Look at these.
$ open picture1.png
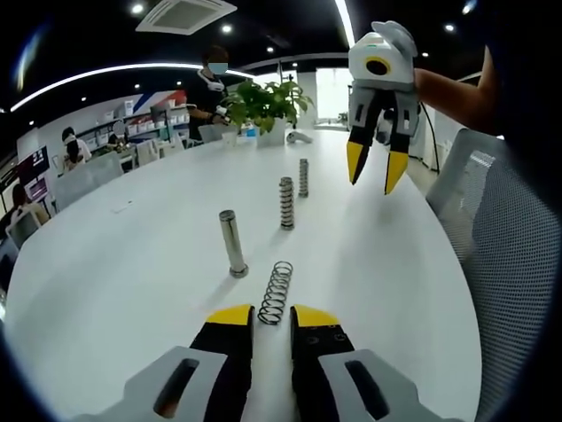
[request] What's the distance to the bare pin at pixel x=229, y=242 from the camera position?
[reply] 13.4cm
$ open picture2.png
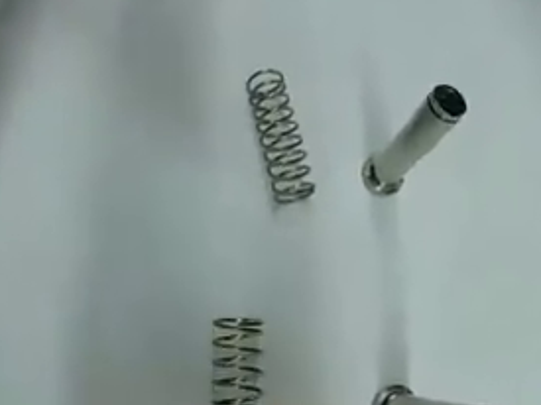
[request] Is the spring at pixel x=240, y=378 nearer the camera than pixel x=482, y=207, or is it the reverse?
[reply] the spring at pixel x=240, y=378
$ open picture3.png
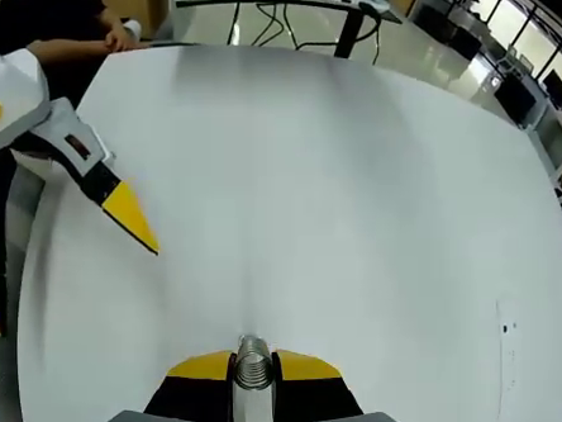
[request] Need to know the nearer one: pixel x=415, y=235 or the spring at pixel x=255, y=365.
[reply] the spring at pixel x=255, y=365
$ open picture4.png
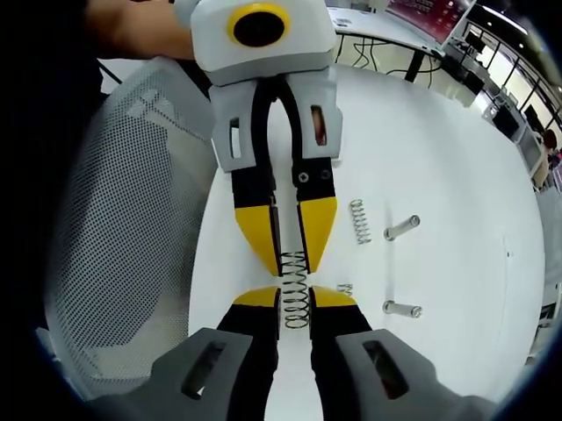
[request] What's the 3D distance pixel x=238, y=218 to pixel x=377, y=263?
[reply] 16.5cm
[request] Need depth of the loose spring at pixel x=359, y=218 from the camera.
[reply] 20.5cm
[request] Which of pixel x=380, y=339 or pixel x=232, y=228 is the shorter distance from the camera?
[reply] pixel x=380, y=339
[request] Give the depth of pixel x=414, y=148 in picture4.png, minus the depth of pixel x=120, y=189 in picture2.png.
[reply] 10.7cm
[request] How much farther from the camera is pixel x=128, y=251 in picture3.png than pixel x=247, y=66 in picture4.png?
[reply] 12.6cm
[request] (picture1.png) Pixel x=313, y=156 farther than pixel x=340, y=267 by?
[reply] 40.0cm
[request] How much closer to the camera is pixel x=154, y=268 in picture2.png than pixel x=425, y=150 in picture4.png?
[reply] 11.5cm
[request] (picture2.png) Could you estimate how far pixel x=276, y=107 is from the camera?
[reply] 16.5cm
